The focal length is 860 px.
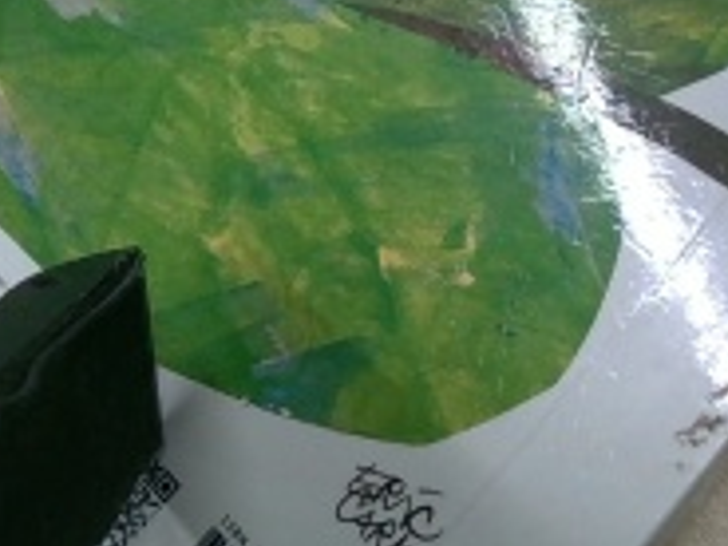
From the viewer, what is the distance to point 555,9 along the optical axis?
9.1 cm

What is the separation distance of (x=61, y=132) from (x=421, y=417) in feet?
0.181

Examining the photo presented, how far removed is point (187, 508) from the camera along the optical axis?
86mm

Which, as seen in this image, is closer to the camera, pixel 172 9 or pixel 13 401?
pixel 13 401

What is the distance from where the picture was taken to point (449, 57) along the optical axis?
9.3 centimetres

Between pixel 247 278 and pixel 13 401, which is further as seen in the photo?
pixel 247 278

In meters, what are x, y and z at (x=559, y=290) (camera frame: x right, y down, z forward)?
(0.019, 0.002, 0.081)

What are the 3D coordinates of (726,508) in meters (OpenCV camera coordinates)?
(0.042, 0.027, 0.096)

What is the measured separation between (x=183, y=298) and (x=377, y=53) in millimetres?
34

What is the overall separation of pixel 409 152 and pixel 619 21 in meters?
0.027

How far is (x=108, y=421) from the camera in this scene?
78 millimetres

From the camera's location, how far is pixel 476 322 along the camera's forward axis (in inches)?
3.26

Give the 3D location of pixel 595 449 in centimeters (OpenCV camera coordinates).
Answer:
(2.1, 1.6, 7.6)

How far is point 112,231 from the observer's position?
3.89 inches

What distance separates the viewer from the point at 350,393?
0.277 feet

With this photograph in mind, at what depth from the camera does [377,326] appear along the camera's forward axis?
0.281 ft

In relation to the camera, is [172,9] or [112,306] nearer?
[112,306]

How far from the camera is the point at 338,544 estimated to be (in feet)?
0.262

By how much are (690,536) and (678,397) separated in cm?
2.9

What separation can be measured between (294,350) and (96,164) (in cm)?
3.4
